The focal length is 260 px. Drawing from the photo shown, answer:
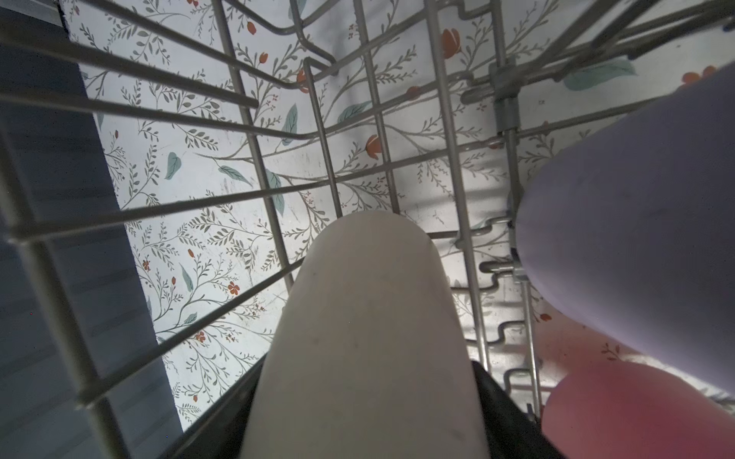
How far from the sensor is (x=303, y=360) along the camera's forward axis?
0.07 meters

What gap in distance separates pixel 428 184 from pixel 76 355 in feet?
0.57

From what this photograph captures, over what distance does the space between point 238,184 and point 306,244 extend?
8.6 cm

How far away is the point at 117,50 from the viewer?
10.27 inches

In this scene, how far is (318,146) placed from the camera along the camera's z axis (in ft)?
0.67

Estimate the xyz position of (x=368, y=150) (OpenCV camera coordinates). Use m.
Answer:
(0.001, -0.055, 0.191)

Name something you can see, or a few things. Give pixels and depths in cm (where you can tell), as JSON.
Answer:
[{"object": "beige cup", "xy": [366, 337]}, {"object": "lilac cup", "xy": [636, 218], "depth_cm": 5.3}]

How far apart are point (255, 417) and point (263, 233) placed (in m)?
0.19

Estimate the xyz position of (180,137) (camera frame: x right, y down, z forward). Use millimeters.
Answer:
(-185, -85, 255)

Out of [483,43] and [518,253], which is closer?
[518,253]

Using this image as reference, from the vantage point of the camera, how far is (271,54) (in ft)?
0.67

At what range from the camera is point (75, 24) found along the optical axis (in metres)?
0.27

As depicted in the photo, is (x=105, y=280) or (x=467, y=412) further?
(x=105, y=280)

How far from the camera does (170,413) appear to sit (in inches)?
16.05

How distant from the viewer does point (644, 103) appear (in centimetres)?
13.3

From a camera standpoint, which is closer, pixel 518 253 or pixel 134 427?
pixel 518 253

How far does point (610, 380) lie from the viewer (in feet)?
0.41

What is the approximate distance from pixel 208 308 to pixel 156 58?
0.24 meters
